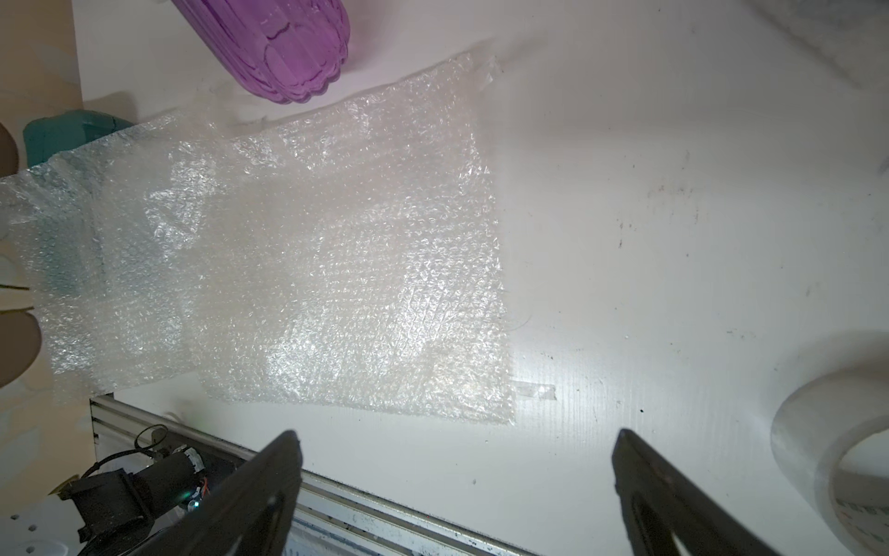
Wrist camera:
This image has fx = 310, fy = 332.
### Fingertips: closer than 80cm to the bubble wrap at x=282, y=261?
Yes.

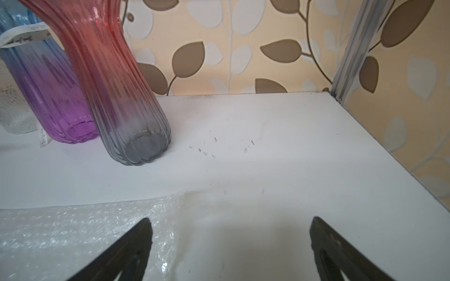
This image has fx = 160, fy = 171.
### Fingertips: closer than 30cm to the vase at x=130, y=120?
Yes.

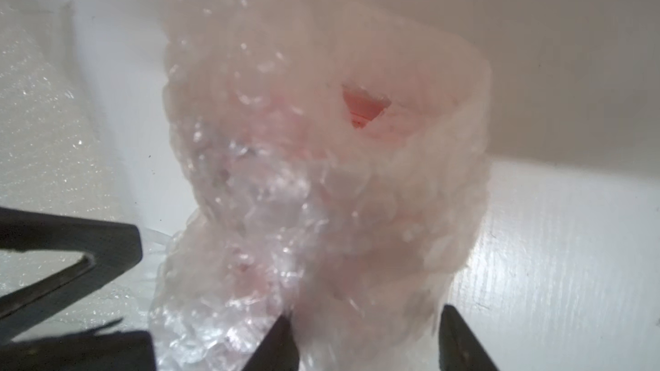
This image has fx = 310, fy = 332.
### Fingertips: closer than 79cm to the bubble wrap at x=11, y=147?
Yes.

